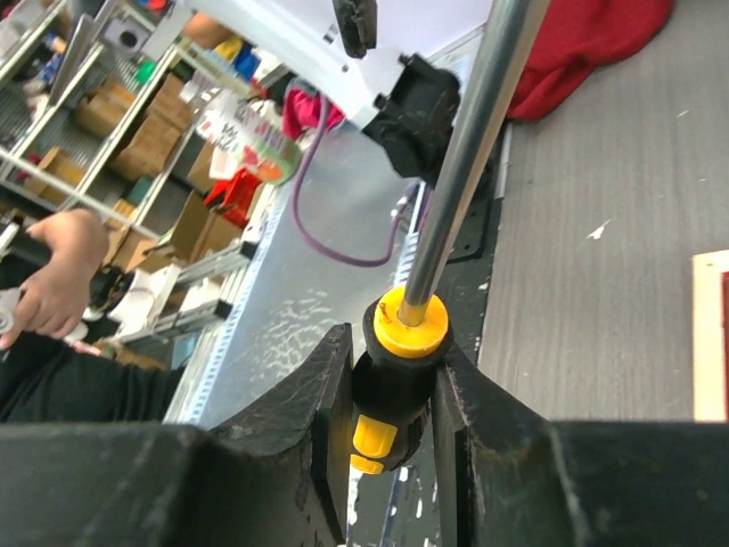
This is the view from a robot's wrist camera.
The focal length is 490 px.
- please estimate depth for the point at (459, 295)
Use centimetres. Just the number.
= 46.7
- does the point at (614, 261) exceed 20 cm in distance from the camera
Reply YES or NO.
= YES
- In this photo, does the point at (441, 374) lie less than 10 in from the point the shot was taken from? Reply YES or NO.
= YES
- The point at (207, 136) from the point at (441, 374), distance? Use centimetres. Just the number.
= 85.9
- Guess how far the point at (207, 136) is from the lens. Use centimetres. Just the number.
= 87.4
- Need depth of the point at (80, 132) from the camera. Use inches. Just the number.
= 138.1
